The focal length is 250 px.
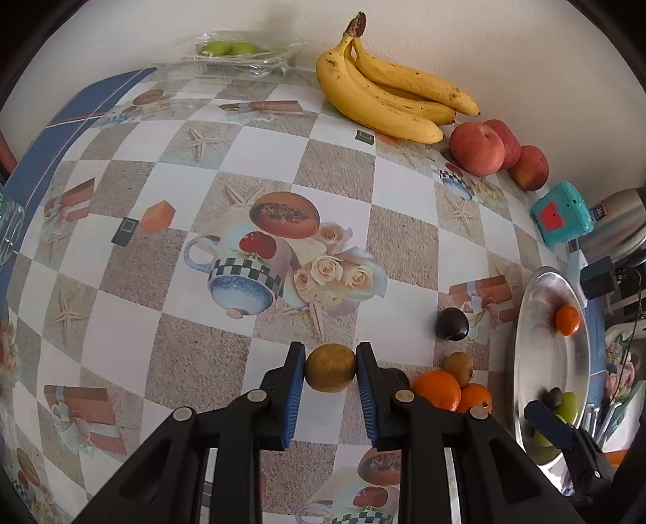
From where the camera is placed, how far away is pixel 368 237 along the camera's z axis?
190 millimetres

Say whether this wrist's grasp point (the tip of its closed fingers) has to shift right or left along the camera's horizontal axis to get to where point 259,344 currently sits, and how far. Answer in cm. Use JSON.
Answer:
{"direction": "left", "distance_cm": 4.2}

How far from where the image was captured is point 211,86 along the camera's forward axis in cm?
22.1

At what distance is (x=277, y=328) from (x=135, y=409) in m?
0.120

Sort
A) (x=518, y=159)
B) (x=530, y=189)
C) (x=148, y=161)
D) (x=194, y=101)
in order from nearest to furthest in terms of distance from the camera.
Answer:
1. (x=148, y=161)
2. (x=194, y=101)
3. (x=518, y=159)
4. (x=530, y=189)

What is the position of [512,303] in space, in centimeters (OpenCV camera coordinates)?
(19.6, 2.1, 20.9)

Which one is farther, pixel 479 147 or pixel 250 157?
pixel 479 147

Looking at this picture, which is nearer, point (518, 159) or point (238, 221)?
point (238, 221)

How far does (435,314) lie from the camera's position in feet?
0.600

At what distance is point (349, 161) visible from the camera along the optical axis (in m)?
0.209

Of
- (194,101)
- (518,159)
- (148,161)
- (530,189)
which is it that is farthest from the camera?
(530,189)

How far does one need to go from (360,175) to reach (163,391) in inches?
9.04

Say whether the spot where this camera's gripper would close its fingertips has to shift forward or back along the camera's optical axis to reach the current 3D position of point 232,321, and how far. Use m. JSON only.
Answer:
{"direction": "forward", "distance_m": 0.020}

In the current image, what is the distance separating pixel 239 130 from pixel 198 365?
0.687 ft

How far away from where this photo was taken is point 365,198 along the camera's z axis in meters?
0.199

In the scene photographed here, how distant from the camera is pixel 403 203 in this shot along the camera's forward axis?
0.676 ft

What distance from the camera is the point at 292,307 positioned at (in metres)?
0.162

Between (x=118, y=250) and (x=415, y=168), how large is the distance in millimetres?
284

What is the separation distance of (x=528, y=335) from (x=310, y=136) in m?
0.311

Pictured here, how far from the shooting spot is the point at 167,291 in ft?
0.476

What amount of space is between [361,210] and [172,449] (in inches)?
7.70

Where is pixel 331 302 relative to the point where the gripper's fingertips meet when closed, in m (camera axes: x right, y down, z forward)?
(0.003, -0.022, 0.038)

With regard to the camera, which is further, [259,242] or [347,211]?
[347,211]

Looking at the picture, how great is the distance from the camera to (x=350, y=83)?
0.672 feet

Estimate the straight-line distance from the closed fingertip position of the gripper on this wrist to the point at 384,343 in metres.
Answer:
0.056

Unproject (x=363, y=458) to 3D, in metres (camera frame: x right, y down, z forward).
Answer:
(0.025, 0.120, 0.139)

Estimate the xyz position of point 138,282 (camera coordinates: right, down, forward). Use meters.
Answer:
(-0.135, -0.001, 0.141)
